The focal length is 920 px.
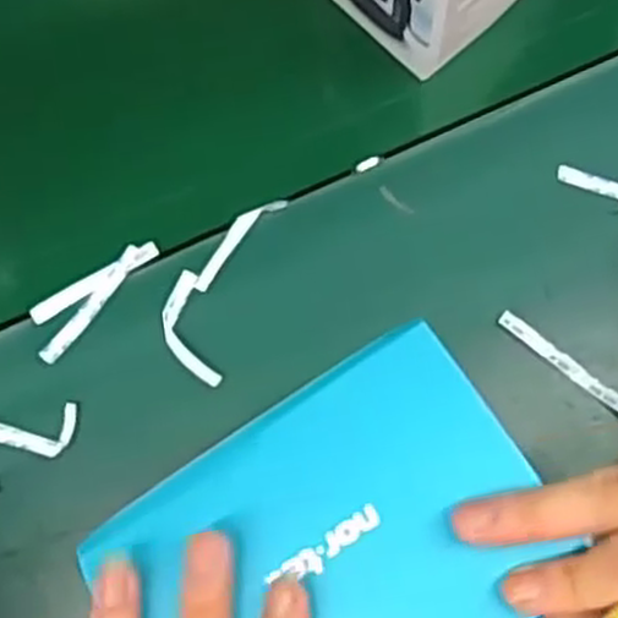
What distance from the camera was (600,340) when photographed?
0.581 m

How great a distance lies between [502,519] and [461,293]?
0.971 ft

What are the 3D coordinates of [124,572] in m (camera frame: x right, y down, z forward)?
(-0.060, 0.084, 0.320)

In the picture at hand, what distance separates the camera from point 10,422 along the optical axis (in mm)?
589

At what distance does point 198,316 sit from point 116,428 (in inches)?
3.27

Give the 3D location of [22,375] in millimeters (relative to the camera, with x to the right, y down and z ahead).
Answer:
(-175, 38, 591)

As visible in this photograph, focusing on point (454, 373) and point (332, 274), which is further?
point (332, 274)

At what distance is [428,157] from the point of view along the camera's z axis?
1.961ft

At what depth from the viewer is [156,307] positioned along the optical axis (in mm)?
592

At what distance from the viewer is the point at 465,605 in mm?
317

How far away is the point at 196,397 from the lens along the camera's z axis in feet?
1.930

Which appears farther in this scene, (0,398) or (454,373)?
(0,398)

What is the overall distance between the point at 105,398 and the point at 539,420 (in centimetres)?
27.0

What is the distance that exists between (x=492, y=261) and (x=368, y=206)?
8.7cm

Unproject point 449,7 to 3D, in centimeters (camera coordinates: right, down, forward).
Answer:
(8.4, -17.9, 53.0)

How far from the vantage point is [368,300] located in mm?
596

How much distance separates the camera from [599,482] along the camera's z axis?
30.3 cm

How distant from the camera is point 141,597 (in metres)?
0.327

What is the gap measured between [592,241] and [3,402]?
0.382m

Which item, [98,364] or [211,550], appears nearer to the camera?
[211,550]

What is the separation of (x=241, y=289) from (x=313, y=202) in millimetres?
73
